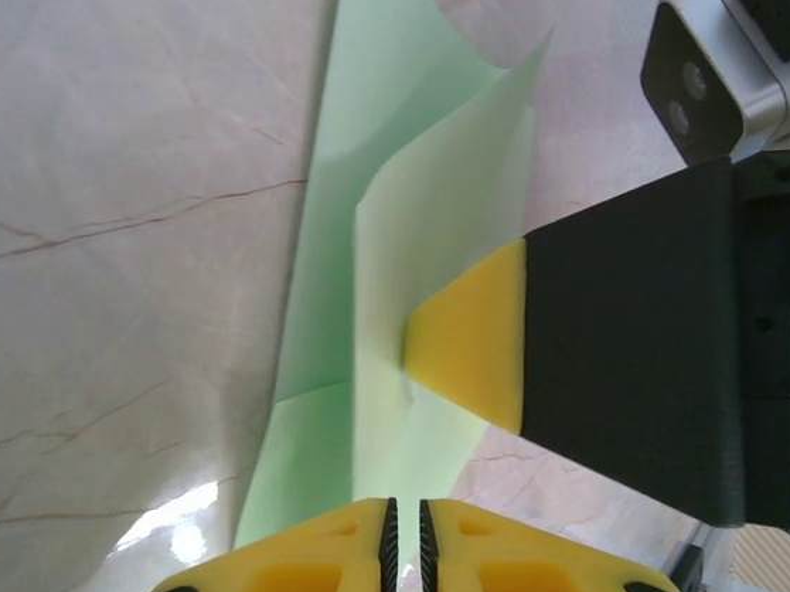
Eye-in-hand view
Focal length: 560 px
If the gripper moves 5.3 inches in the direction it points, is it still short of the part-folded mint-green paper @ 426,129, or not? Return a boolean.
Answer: False
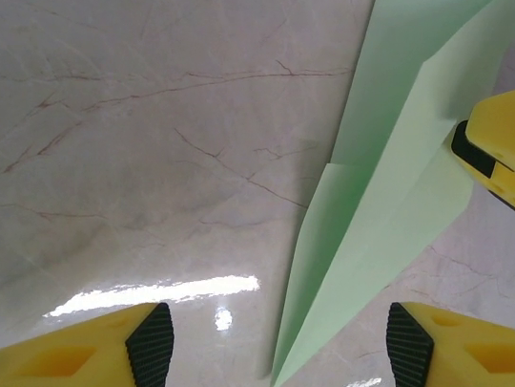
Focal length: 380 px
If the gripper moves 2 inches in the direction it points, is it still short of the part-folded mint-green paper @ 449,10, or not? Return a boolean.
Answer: True
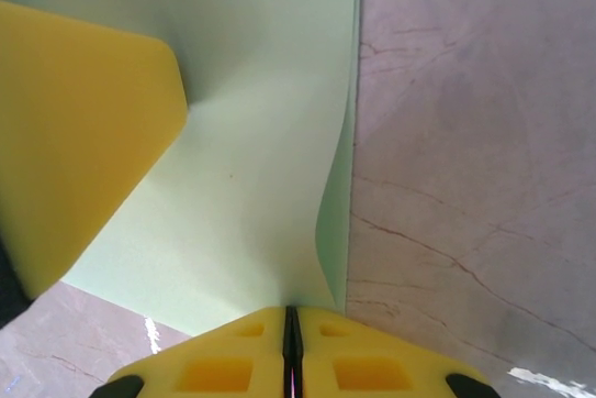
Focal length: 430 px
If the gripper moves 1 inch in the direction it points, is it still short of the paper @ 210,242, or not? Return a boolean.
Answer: False
